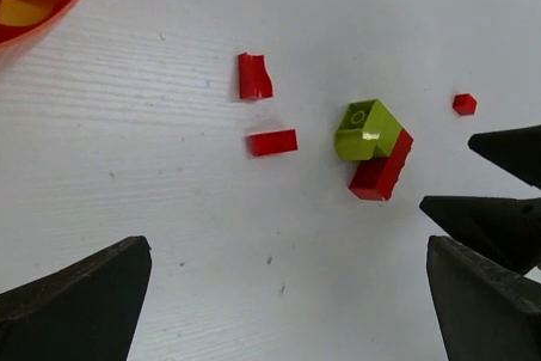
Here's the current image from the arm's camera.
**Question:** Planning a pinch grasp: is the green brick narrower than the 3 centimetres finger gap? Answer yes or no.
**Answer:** No.

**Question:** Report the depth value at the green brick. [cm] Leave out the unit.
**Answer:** 37.0

